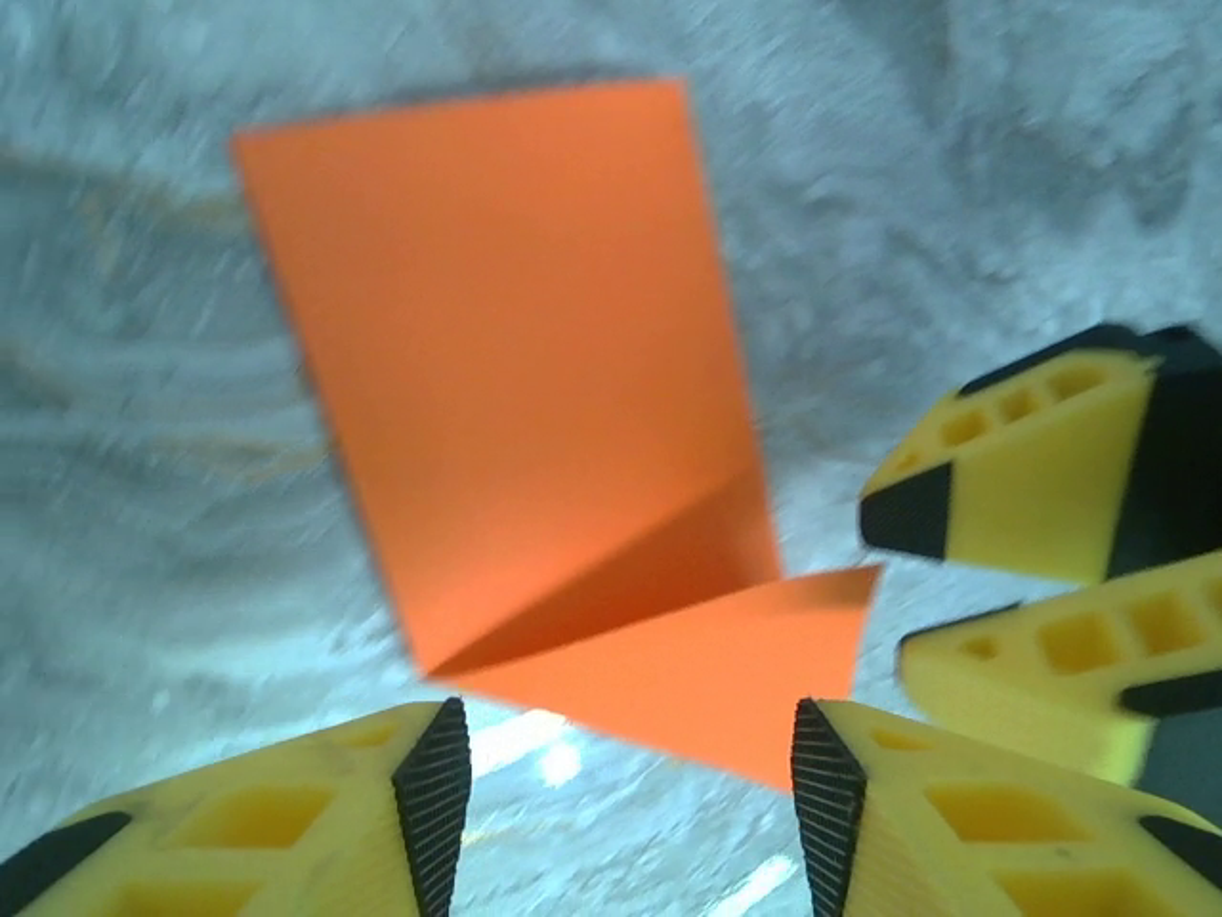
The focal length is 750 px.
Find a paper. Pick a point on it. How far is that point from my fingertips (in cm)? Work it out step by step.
Where the fingertips would meet: at (630, 741), depth ~ 9.3 cm
Paper: at (516, 344), depth ~ 15.0 cm
Forward = object depth - fingertip depth = 15.0 - 9.3 = 5.7 cm
Right of the fingertips ~ -2.2 cm
Down from the fingertips ~ -5.8 cm
Total distance = sqrt(forward**2 + right**2 + down**2) = sqrt(5.7**2 + (-2.2)**2 + (-5.8)**2) = 8.4 cm
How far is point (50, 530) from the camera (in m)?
0.105
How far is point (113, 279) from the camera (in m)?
0.109
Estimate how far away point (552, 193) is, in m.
0.155
